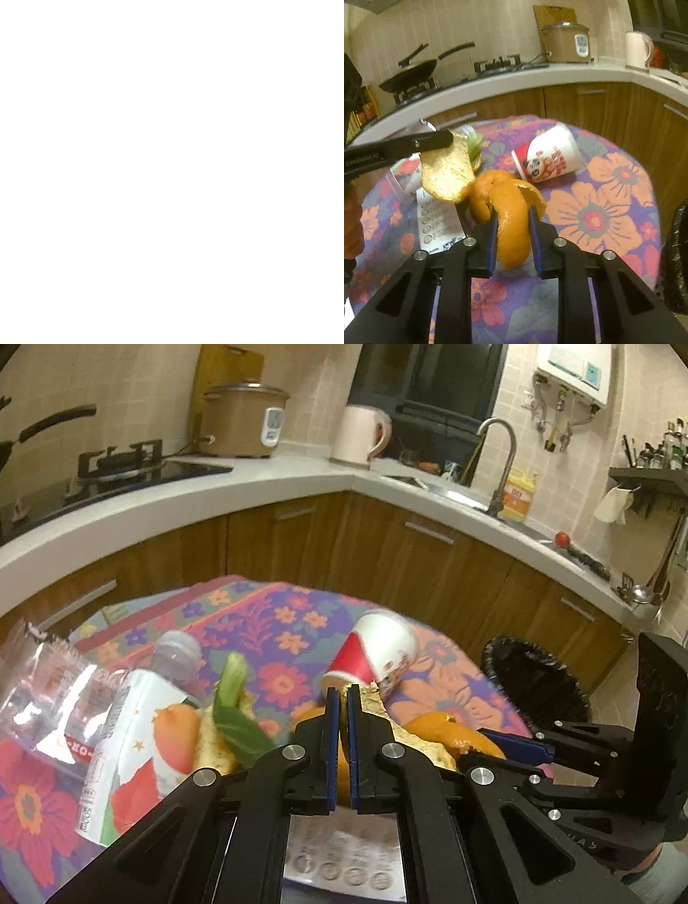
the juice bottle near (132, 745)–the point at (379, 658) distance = 182 mm
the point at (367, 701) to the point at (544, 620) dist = 806 mm
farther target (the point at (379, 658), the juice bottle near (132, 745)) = The point at (379, 658)
